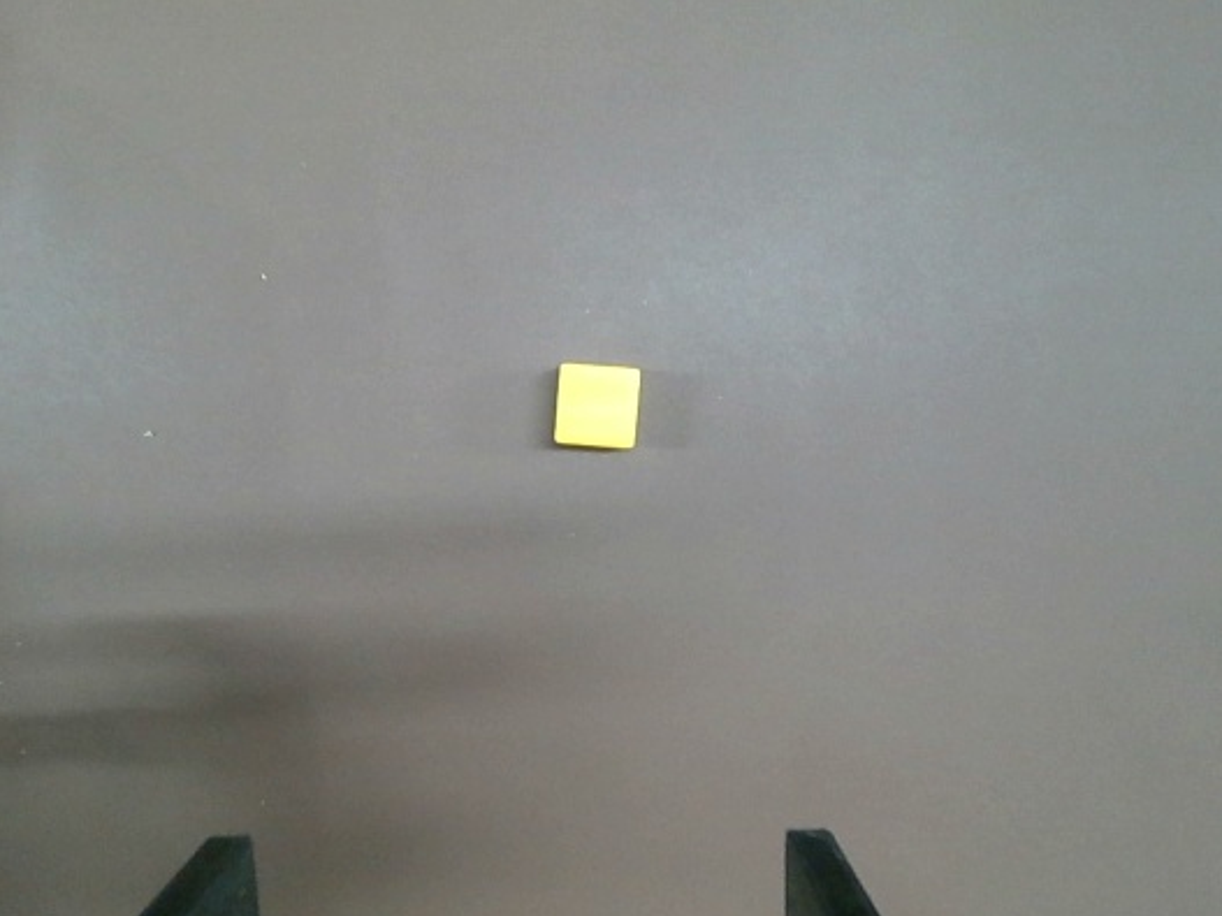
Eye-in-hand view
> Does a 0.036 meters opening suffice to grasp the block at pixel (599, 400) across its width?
No.
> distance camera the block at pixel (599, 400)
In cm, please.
55.8 centimeters.
